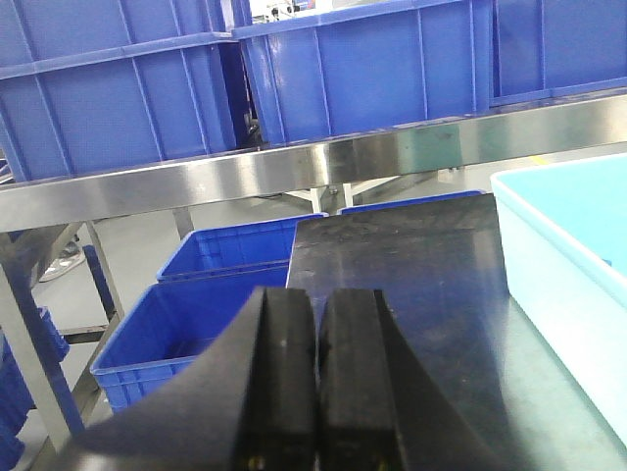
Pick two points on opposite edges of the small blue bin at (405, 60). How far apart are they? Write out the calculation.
Physical size ≈ 32.2 cm
Opposite edges: (251, 86), (491, 47)
Size in pixels = sqrt((491 - 251)^2 + (86 - 47)^2) = 243 px
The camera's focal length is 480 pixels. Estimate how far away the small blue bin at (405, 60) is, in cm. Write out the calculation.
Distance from the camera = focal length * physical size / size in pixels = 480 * 32.2 / 243 = 63.6 cm
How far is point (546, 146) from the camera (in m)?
0.611
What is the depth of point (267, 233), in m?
1.450
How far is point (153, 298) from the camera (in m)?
1.075
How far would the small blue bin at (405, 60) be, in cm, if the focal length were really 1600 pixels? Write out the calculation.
Distance from the camera = focal length * physical size / size in pixels = 1600 * 32.2 / 243 = 212.0 cm
